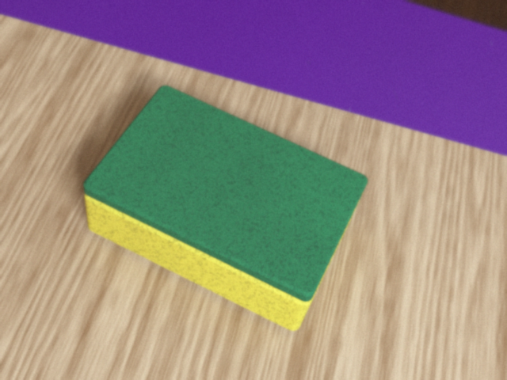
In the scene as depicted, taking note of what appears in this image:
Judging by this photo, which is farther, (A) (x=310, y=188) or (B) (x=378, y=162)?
(B) (x=378, y=162)

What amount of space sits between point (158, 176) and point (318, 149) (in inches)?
3.45

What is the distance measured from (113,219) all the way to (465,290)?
14.2 cm

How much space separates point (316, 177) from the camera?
10.57 inches

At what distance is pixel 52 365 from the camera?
0.246 meters

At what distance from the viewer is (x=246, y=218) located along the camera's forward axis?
254 mm

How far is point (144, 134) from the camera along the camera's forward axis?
0.269m

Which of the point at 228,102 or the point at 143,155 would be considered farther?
the point at 228,102

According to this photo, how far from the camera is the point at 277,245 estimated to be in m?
0.249

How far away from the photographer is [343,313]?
272mm

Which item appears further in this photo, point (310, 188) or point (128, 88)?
point (128, 88)

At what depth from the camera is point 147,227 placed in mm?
255

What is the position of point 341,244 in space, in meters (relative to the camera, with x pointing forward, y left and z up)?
(0.290, -0.036, -0.022)

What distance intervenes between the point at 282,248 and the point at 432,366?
0.244ft

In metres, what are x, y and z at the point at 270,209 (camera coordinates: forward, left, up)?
(0.257, -0.006, -0.007)

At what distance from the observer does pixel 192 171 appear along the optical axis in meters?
0.262

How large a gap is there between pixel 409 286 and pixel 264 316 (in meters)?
0.062
